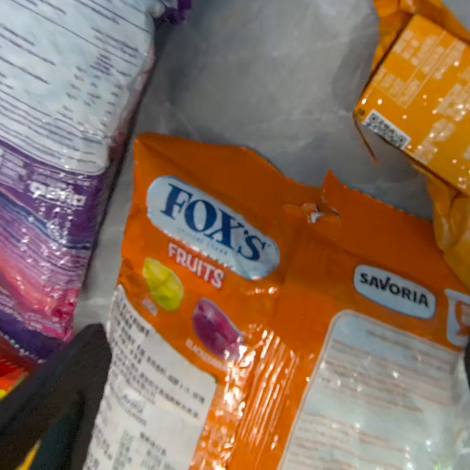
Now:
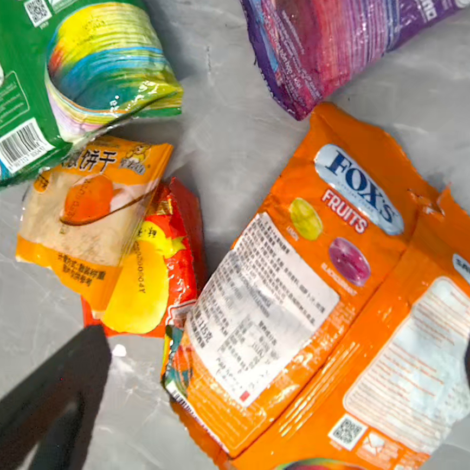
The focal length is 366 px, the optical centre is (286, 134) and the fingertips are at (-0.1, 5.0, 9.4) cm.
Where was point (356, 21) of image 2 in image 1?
[22, 255]
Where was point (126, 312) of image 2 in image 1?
out of view
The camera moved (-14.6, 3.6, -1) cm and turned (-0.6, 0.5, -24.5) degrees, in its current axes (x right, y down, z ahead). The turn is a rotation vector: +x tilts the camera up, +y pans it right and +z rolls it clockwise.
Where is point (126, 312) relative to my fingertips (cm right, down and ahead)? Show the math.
In image 1: out of view, so can't triangulate
Depth ≈ 19.1 cm
Right of the camera ≈ -8.4 cm
Down from the camera ≈ 8.7 cm
Offset = (right, down, depth) − fingertips = (-8.4, 8.7, 19.1) − (-0.1, 5.0, 9.4) = (-8.3, 3.7, 9.7) cm
Between the fingers? no
